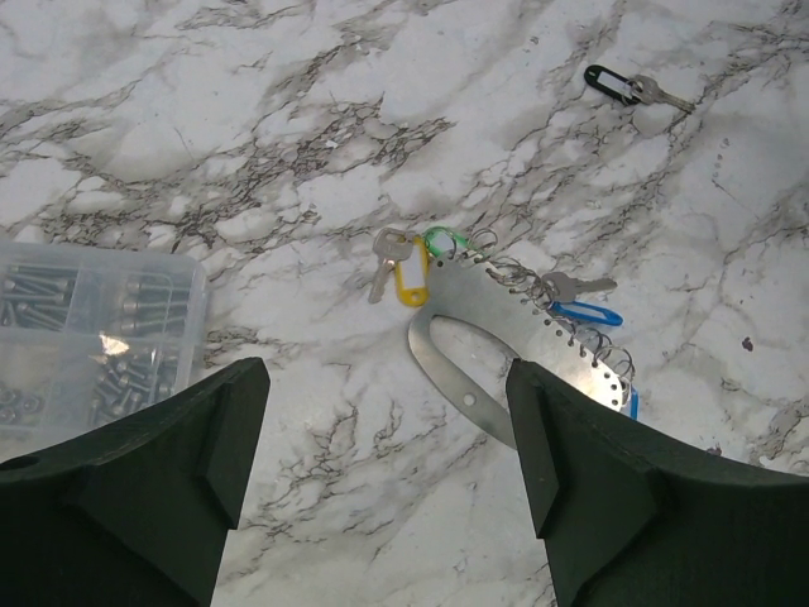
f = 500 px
### If the yellow-tagged key at (411, 271) is pushed straight away from the black-tagged key at (602, 79), which way does the yellow-tagged key at (411, 271) slide in the image, left or right?
Options: right | left
left

### Which half, bottom or top, does the black-tagged key at (602, 79) occupy after the frame is given a three-quarter turn clockwise?
Options: top | bottom
top

### If you cropped rows off the top of the photo one at a time, which of the black-tagged key at (602, 79) or the yellow-tagged key at (411, 271) would disappear first?
Options: the yellow-tagged key | the black-tagged key
the black-tagged key

### If the photo were rotated 90 degrees clockwise, which would be further right: the yellow-tagged key at (411, 271) or the black-tagged key at (602, 79)?
Options: the black-tagged key | the yellow-tagged key
the black-tagged key

